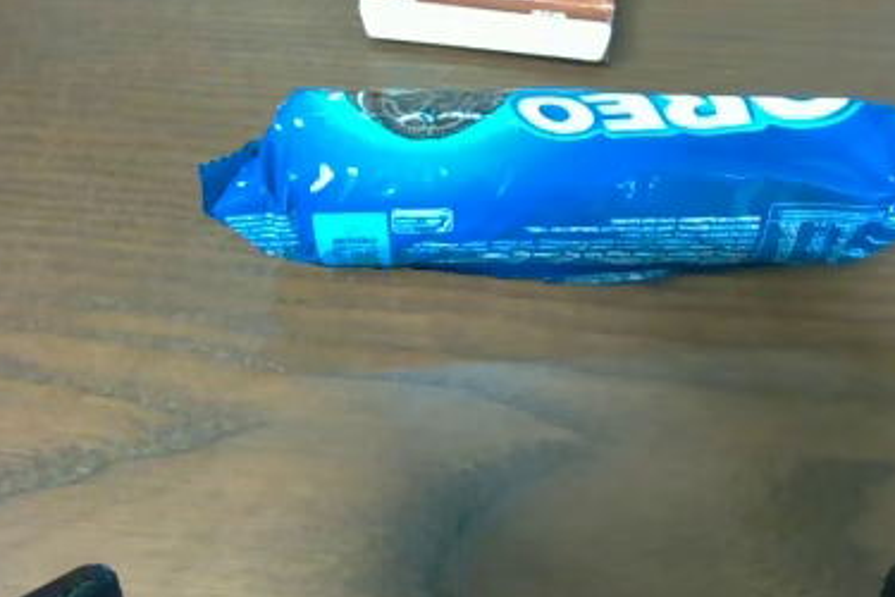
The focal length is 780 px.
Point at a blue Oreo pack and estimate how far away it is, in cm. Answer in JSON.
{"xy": [578, 187], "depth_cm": 17.5}
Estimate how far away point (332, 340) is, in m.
0.197
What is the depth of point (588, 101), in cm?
18.1
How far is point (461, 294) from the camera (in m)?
0.204
